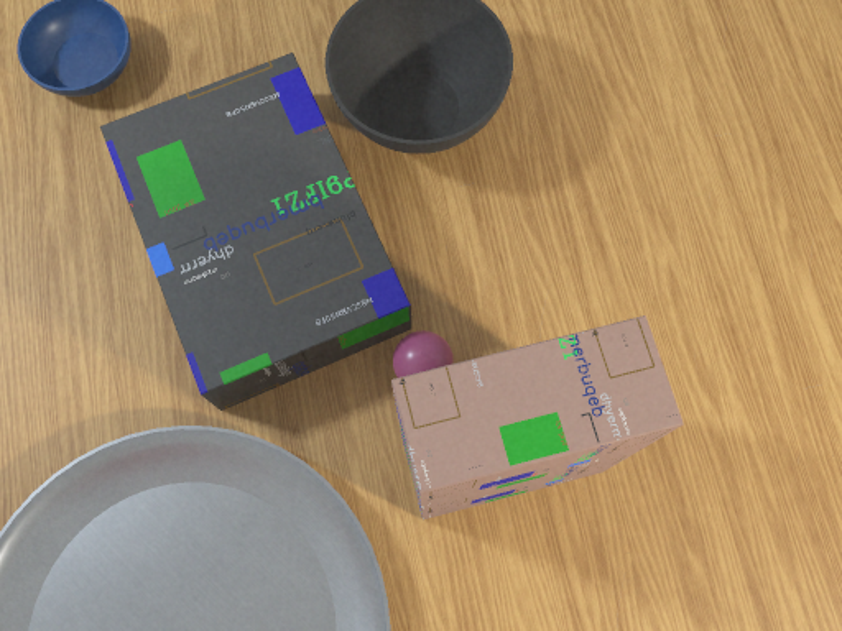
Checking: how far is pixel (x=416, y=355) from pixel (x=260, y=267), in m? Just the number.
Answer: 0.114
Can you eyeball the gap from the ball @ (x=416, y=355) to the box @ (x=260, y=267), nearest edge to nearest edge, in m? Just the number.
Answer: 0.008
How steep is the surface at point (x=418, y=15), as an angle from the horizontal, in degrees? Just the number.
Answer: 65
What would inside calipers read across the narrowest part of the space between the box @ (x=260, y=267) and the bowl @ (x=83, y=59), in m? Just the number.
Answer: 0.053
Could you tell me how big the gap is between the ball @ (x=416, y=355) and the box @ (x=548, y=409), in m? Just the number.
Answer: 0.025
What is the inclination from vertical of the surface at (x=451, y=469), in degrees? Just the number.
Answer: 90
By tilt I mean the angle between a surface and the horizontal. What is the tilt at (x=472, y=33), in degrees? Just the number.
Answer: 66
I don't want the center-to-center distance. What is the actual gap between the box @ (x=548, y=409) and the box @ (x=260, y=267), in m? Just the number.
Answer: 0.068
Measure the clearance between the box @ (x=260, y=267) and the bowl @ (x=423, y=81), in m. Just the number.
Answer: 0.012
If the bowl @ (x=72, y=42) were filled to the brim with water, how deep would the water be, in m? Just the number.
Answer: 0.024
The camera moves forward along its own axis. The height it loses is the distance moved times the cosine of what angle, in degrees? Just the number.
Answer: 17
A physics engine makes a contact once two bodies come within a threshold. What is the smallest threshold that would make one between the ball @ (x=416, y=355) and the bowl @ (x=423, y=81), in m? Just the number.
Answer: 0.120
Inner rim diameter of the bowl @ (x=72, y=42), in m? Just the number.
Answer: 0.077
